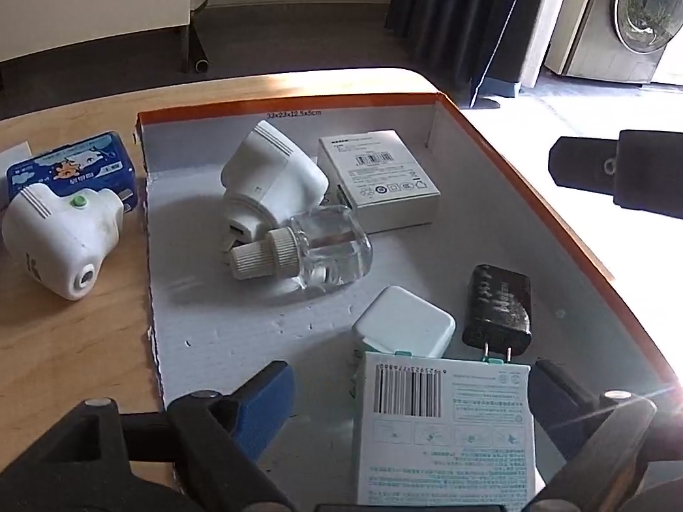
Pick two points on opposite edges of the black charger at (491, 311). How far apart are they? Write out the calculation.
True span: about 3.5 cm
Opposite edges: (467, 308), (531, 318)
Span in the image = sqrt((531 - 467)^2 + (318 - 308)^2) = 65 px
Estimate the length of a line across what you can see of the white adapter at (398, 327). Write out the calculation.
True span: about 4.1 cm
Opposite edges: (365, 310), (443, 352)
Span in the image = sqrt((443 - 365)^2 + (352 - 310)^2) = 89 px
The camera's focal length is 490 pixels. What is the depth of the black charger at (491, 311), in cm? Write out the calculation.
Distance = focal length * true span / span in the image = 490 * 3.5 / 65 = 26.4 cm
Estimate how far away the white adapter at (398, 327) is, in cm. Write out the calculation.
Distance = focal length * true span / span in the image = 490 * 4.1 / 89 = 22.6 cm
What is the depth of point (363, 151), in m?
0.32
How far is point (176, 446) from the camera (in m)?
0.09
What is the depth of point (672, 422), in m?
0.08
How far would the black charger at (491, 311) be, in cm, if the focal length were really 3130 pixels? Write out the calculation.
Distance = focal length * true span / span in the image = 3130 * 3.5 / 65 = 168.5 cm
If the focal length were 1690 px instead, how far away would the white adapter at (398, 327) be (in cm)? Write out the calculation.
Distance = focal length * true span / span in the image = 1690 * 4.1 / 89 = 77.9 cm
